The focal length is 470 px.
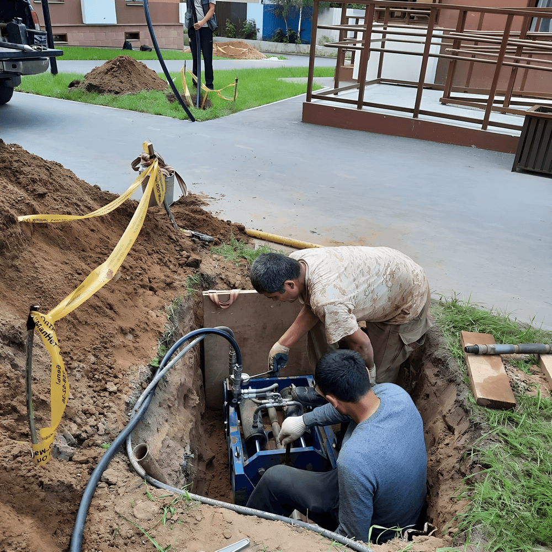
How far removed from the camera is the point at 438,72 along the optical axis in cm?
1102

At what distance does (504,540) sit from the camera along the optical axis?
77.5 inches

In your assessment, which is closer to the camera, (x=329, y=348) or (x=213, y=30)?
(x=329, y=348)

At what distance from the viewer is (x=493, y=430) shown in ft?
8.06

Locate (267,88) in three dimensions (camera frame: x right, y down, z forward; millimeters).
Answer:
(-207, -4847, 12133)

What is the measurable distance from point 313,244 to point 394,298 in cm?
149

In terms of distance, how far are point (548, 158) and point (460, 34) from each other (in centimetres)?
286

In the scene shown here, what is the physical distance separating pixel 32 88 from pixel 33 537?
432 inches

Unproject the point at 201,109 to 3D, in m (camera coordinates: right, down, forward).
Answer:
(-1.51, -3.36, 9.48)

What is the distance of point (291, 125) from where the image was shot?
8.88 metres

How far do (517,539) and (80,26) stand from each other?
784 inches

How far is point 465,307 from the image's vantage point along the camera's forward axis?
11.7ft

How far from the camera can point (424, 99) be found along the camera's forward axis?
32.2 feet

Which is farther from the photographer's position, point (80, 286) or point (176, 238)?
point (176, 238)

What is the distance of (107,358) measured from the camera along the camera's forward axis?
2.65 meters

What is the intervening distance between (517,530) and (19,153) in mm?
3849

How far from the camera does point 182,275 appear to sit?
3.74 meters

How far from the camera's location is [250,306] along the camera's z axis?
3.75 m

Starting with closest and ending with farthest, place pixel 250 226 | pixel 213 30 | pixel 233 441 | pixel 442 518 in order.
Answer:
pixel 442 518 → pixel 233 441 → pixel 250 226 → pixel 213 30

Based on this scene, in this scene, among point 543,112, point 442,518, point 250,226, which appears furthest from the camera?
point 543,112

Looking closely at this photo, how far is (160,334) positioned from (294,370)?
1420 millimetres

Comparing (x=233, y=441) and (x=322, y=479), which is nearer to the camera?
(x=322, y=479)

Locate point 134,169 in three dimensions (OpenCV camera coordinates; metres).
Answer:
(-1.23, -0.93, 4.09)
